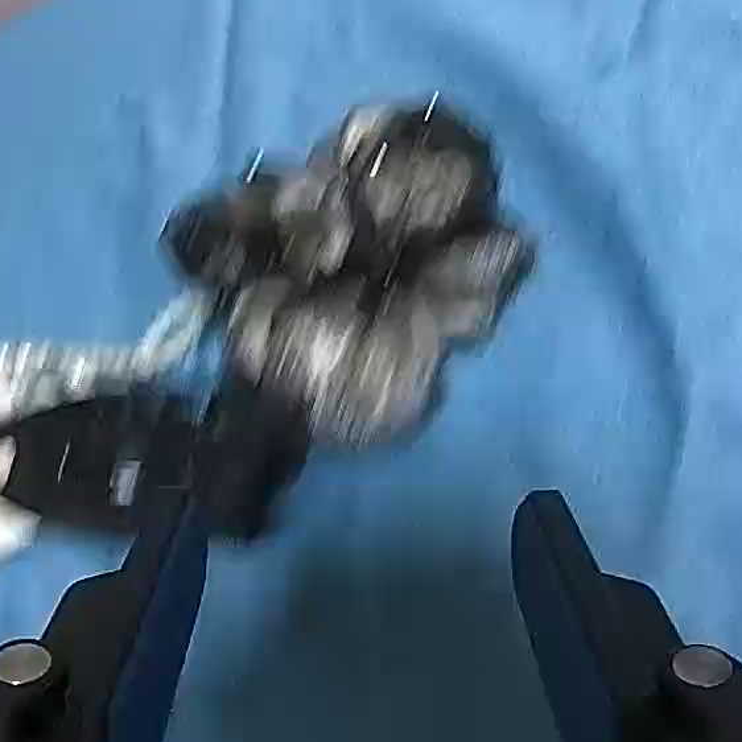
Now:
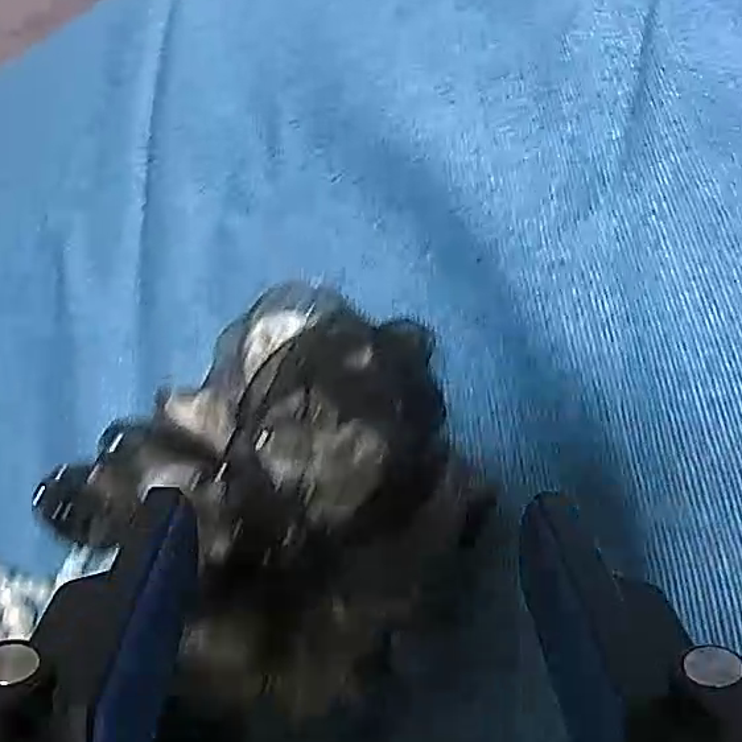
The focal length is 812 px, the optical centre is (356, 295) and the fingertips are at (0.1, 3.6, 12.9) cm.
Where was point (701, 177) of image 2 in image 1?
[694, 60]
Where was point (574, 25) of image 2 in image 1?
out of view
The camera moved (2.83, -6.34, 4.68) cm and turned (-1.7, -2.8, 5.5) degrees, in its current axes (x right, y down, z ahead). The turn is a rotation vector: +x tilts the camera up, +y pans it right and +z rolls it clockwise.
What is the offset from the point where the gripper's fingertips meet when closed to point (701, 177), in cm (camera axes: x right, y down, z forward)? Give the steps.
Match in image 1: (694, 60)
Lens distortion: too large to triangulate
Depth ≈ 17.9 cm
Right of the camera ≈ 8.2 cm
Down from the camera ≈ -2.8 cm
Offset = (right, down, depth) - fingertips = (8.2, -2.8, 17.9) - (0.1, 3.6, 12.9) = (8.1, -6.4, 5.0) cm
Is that point where the fingertips would close? no
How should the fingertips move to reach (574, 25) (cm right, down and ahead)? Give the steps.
Match in image 1: out of view, so can't triangulate
Depth ≈ 22.4 cm
Right of the camera ≈ 6.5 cm
Down from the camera ≈ -8.0 cm
Offset = (right, down, depth) - fingertips = (6.5, -8.0, 22.4) - (0.1, 3.6, 12.9) = (6.4, -11.6, 9.5) cm
Is that point where the fingertips would close? no
